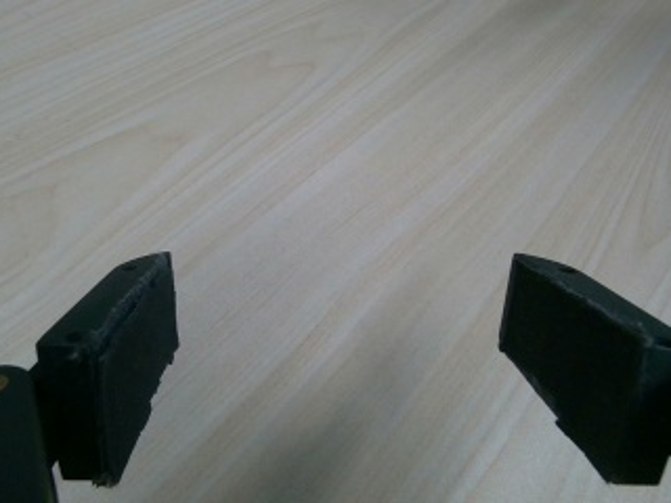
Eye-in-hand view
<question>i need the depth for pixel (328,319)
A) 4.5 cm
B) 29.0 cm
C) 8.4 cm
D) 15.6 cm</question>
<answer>D</answer>
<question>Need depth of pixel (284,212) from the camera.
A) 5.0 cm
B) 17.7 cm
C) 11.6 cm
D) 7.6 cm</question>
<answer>B</answer>
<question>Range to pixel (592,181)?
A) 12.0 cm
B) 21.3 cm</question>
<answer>B</answer>
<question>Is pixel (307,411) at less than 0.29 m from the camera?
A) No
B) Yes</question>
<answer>B</answer>
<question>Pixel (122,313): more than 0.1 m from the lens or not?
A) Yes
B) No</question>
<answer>B</answer>
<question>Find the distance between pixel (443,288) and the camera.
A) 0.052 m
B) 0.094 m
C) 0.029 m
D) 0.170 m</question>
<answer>D</answer>
